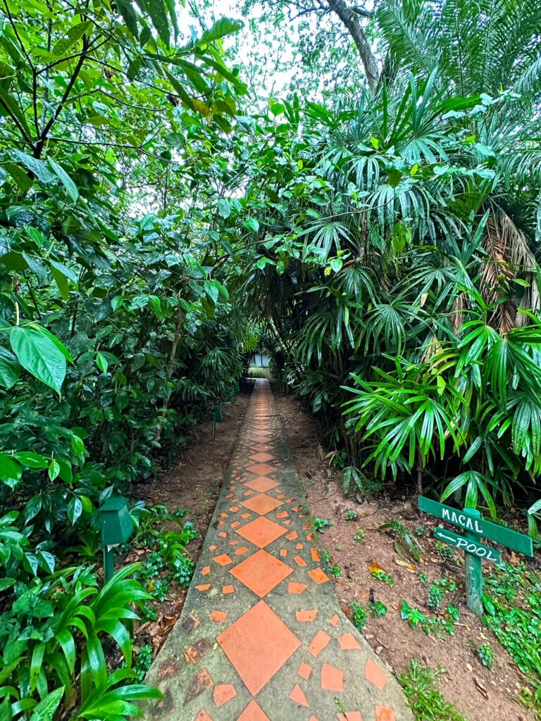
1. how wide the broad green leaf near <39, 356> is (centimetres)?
That'd be about 8.1 centimetres.
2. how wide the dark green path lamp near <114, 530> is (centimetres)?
That'd be about 12.0 centimetres.
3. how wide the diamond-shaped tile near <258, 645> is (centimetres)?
That'd be about 30.1 centimetres.
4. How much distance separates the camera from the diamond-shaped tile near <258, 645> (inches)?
It's roughly 48.0 inches from the lens.
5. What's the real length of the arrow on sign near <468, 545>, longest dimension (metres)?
It measures roughly 0.297 metres.
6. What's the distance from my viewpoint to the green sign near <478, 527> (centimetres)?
It's roughly 124.9 centimetres from the lens.
